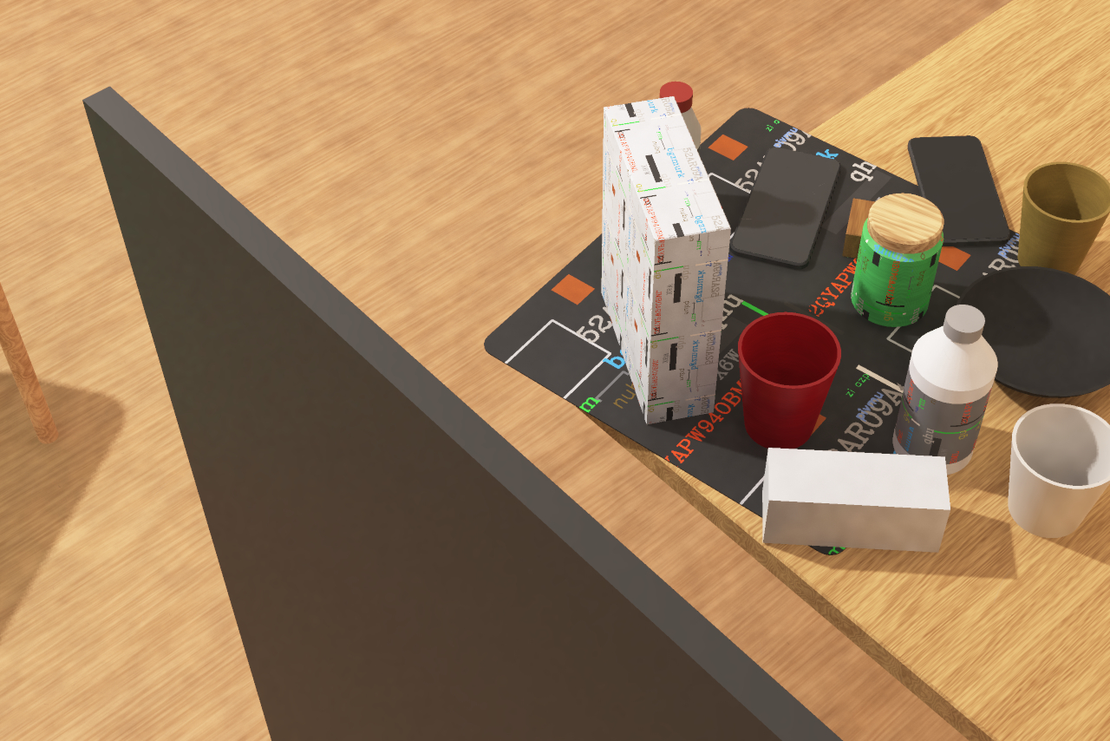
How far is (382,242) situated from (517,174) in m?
0.26

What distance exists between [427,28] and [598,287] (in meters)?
1.52

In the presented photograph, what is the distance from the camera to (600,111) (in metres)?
2.74

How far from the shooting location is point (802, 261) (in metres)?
1.51

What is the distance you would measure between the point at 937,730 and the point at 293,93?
1.53 m

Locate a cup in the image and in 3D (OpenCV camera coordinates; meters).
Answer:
(786, 363), at (0.197, -0.006, 1.379)

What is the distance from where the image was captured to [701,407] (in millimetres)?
1391

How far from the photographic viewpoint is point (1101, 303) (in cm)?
144.3

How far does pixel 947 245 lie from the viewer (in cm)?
152.8

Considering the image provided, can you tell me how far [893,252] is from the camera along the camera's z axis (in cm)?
139.6

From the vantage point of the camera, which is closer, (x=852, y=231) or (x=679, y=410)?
(x=679, y=410)

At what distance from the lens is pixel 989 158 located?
1615mm

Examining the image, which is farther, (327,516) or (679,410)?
(679,410)

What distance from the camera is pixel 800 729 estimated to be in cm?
71.9

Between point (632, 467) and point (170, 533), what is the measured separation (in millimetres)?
631

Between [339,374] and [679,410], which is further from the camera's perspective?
[679,410]

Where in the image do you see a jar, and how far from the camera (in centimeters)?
(897,259), 139.5 centimeters

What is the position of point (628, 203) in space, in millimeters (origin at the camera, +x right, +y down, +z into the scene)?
(59, -134, 1302)

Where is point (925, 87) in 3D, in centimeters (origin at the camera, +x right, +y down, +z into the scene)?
(38.6, -29.5, 168.9)
